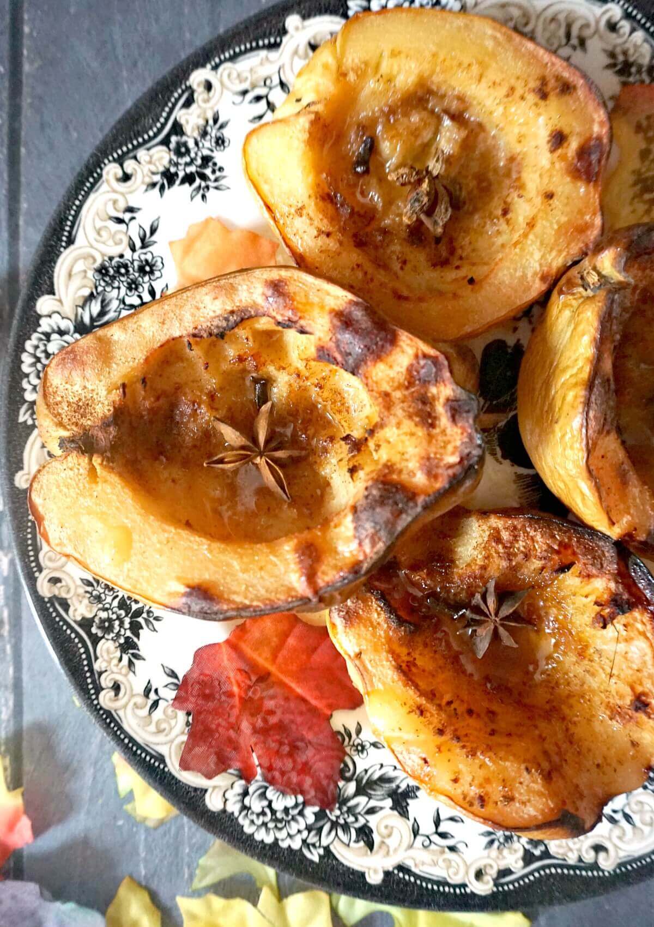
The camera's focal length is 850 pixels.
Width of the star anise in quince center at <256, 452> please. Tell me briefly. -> Close to 26 millimeters.
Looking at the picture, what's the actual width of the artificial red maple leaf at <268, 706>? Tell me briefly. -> 55 millimeters
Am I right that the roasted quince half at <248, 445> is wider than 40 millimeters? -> yes
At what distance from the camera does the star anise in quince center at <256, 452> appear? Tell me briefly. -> 207 millimeters.
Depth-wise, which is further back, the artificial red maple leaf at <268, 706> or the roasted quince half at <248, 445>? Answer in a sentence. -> The artificial red maple leaf is the farther one.
